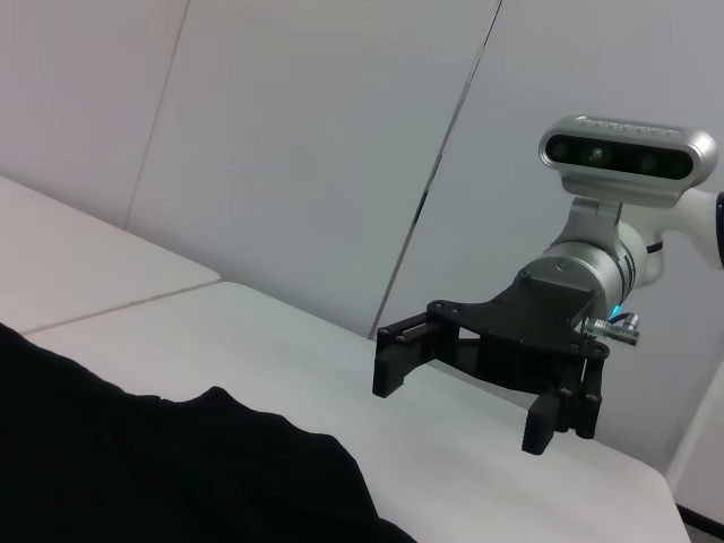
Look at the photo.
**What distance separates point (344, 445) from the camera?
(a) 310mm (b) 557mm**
b

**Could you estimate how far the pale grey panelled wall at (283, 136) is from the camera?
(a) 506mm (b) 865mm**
b

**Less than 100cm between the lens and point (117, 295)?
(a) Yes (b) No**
a

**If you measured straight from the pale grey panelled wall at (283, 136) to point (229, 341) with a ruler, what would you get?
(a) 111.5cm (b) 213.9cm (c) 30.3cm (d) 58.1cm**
c

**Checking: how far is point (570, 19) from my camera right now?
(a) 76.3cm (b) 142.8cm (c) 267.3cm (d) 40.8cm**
a

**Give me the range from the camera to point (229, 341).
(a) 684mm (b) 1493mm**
a

